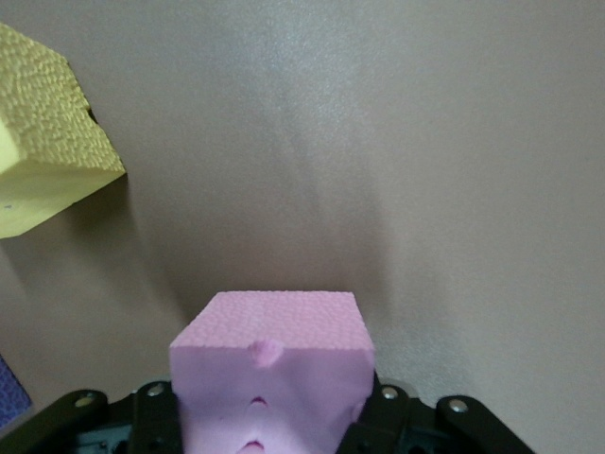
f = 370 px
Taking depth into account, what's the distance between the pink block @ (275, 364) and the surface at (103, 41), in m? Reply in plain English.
Going straight from the pink block @ (275, 364) to the surface at (103, 41) covers 0.16 m.
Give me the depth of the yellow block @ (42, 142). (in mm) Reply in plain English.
The yellow block @ (42, 142) has a depth from the camera of 121 mm.
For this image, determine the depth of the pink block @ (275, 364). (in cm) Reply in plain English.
The pink block @ (275, 364) sits 10 cm from the camera.
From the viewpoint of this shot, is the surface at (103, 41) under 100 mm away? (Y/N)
N.
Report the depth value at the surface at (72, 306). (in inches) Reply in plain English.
In camera coordinates, the surface at (72, 306) has a depth of 7 in.
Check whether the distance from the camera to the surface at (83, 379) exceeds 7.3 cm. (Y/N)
Y.
